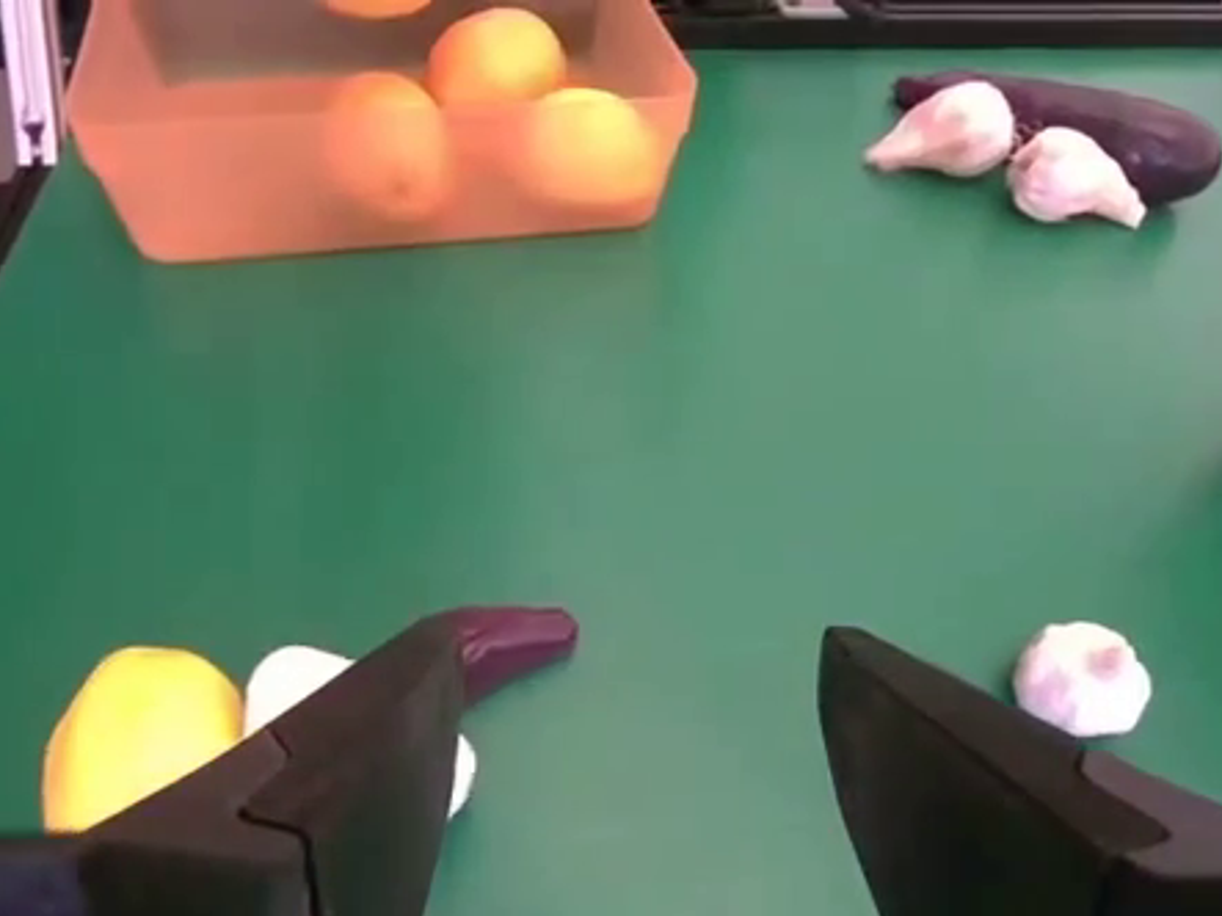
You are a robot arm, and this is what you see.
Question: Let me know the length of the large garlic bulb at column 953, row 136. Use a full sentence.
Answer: The longest visible dimension of the large garlic bulb at column 953, row 136 is 5.5 centimeters.

